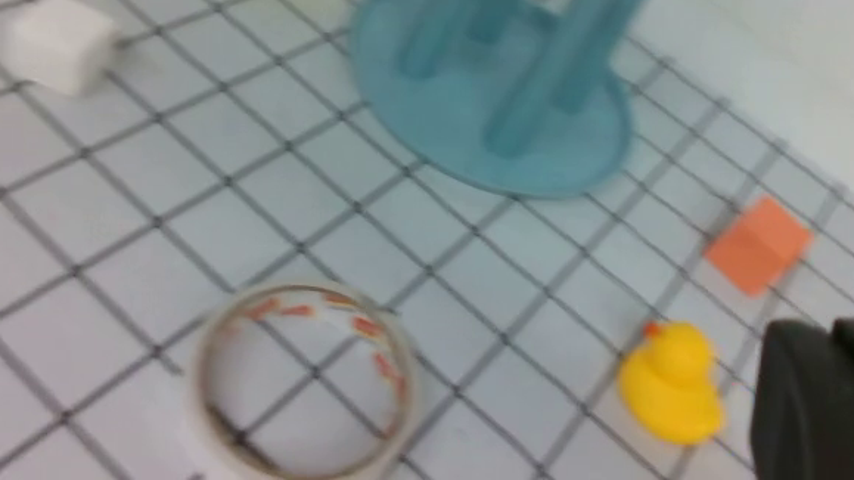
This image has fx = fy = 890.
1. Confirm or deny: the yellow duck is wider than 0.9 inches.
Yep.
